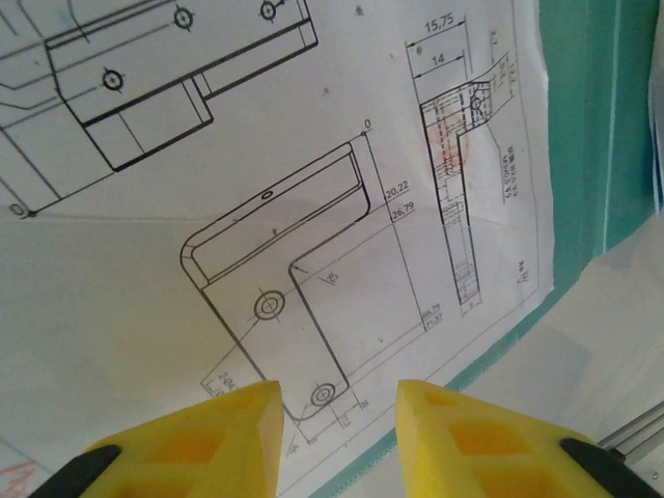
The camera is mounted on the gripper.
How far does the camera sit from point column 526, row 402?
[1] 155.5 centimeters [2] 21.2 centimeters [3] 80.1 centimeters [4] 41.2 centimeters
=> [2] 21.2 centimeters
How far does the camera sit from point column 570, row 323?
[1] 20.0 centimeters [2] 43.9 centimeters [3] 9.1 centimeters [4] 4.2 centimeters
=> [1] 20.0 centimeters
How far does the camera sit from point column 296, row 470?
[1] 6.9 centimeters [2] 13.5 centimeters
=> [2] 13.5 centimeters
